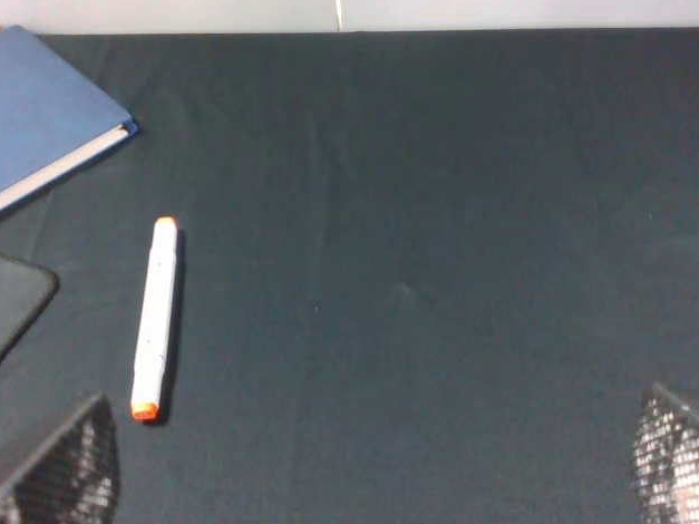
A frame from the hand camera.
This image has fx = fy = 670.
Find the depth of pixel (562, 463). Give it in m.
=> 0.362 meters.
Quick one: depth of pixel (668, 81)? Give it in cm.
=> 56.9 centimeters.
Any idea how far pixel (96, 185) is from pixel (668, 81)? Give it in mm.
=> 476 millimeters.
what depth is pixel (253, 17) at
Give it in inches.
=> 25.6 inches.
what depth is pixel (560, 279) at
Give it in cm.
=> 44.2 centimeters.
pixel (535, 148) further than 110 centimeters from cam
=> No.
